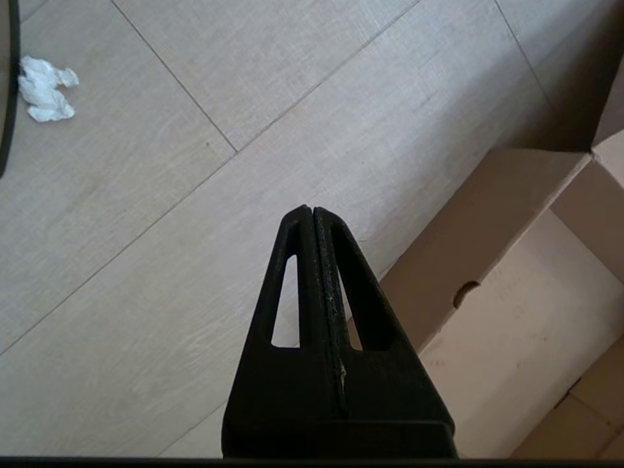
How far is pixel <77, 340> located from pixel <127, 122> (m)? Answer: 0.250 meters
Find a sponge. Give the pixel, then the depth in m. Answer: not in view
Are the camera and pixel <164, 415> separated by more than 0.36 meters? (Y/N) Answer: Y
